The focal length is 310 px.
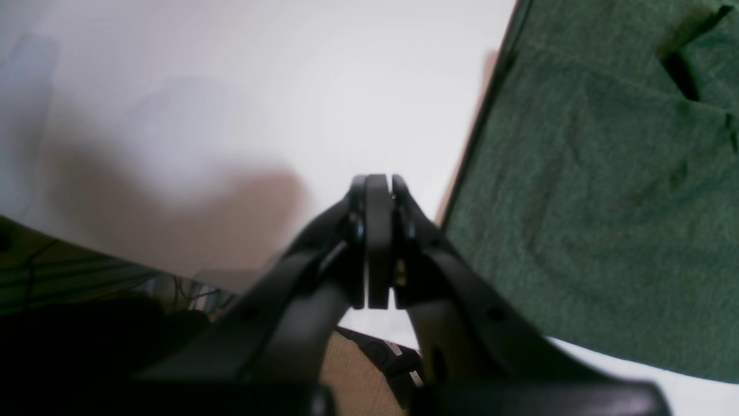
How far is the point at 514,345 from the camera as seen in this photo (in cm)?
5.5

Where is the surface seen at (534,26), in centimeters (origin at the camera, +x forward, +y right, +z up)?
(17.3, 8.8, 10.2)

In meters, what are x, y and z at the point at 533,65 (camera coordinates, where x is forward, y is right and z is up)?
(0.172, 0.087, 0.080)

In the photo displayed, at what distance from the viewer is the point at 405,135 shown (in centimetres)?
17.9

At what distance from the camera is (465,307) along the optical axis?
0.064 metres

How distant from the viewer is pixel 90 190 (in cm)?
19.0

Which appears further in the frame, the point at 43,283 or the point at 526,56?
the point at 43,283

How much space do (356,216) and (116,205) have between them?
0.585ft

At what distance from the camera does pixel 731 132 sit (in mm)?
161

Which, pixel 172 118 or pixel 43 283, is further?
pixel 43 283

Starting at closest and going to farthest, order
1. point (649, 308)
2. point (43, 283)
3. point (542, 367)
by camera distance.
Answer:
point (542, 367) → point (649, 308) → point (43, 283)

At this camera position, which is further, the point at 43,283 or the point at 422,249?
the point at 43,283

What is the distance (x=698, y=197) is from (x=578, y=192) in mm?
61

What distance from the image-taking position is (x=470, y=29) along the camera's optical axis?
176mm

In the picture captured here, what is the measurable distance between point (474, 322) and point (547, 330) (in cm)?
13.2

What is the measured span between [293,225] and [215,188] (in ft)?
0.175

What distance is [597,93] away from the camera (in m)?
0.167

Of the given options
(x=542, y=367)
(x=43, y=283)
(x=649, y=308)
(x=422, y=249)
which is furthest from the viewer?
(x=43, y=283)

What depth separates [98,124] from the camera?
193mm

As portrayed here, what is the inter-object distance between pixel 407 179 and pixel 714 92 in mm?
168

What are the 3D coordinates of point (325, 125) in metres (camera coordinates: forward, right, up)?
(0.185, -0.029, 0.050)

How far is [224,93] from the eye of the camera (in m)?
0.191

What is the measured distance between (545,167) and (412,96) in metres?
0.083
